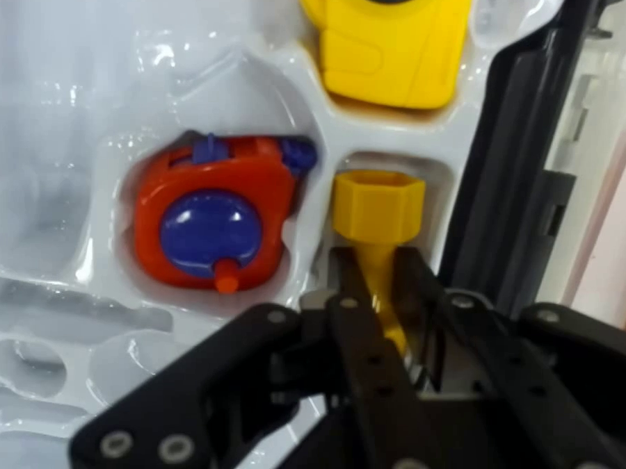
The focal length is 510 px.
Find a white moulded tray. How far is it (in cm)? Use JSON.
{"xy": [42, 198], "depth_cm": 17.6}
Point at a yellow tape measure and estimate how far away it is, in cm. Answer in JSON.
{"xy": [390, 59], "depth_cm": 13.7}
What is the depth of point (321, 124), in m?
0.146
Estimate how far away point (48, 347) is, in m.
0.188
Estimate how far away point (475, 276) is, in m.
0.164
